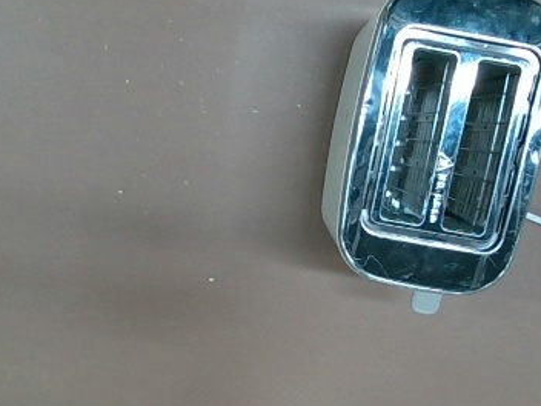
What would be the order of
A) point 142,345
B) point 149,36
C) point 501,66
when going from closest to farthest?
point 501,66 < point 149,36 < point 142,345

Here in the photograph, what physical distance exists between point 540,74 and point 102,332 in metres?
0.53

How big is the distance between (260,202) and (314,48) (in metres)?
0.18

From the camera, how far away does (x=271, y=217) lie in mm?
669

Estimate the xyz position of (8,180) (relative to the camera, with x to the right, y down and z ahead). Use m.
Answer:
(-0.295, -0.025, 0.665)

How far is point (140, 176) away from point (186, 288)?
0.451 ft

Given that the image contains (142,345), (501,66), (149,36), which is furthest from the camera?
(142,345)

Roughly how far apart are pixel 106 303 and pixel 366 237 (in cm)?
34.0

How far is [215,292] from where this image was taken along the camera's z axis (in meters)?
0.68

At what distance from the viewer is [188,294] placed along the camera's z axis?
68.0cm

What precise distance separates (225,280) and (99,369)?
18.6 cm

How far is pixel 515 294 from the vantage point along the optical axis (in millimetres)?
678

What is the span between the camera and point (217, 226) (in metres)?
0.67

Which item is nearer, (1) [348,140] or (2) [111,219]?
(1) [348,140]

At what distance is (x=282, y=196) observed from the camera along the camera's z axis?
0.67 meters

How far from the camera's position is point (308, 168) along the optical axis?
2.173ft

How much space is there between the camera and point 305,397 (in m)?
0.69

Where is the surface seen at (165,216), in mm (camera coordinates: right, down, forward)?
(-119, 15, 669)

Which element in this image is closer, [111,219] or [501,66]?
[501,66]

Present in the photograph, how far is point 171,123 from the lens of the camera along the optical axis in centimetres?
65.7

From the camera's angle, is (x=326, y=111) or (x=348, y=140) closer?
(x=348, y=140)

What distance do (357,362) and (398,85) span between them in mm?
352

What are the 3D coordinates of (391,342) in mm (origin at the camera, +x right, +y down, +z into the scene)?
(140, 162, 686)
